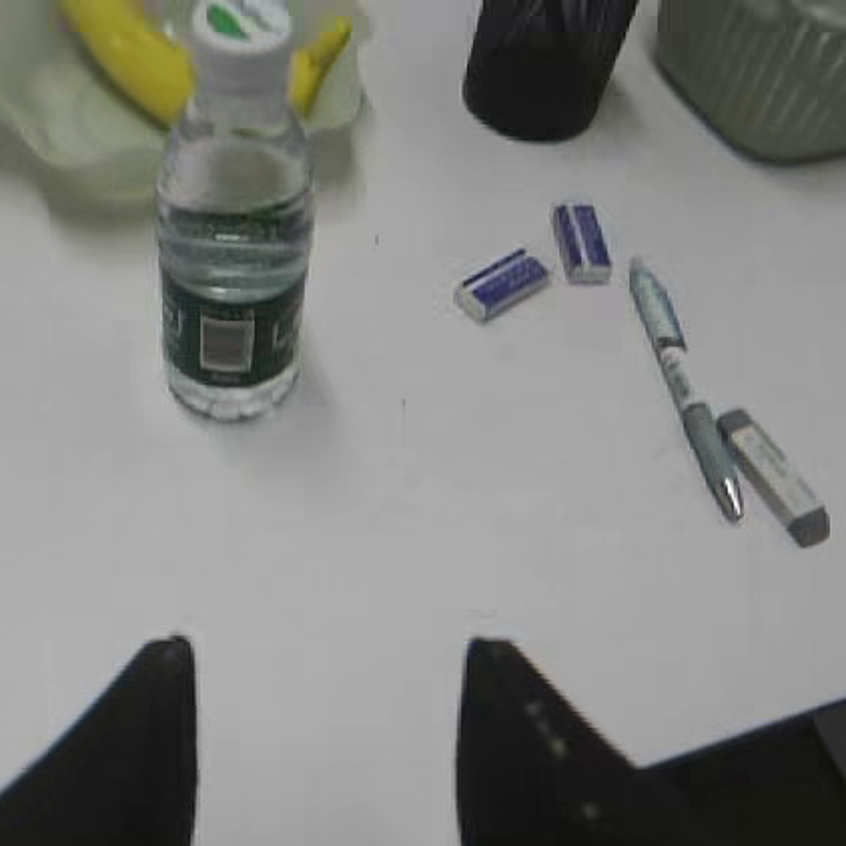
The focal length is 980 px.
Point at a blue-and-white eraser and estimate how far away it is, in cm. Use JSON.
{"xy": [516, 275], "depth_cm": 47.3}
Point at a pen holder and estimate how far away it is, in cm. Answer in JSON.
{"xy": [542, 55], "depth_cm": 51.0}
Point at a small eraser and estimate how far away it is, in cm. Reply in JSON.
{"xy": [756, 452], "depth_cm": 43.2}
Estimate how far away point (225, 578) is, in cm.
38.2
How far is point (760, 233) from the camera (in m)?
0.522
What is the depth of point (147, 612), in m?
0.372
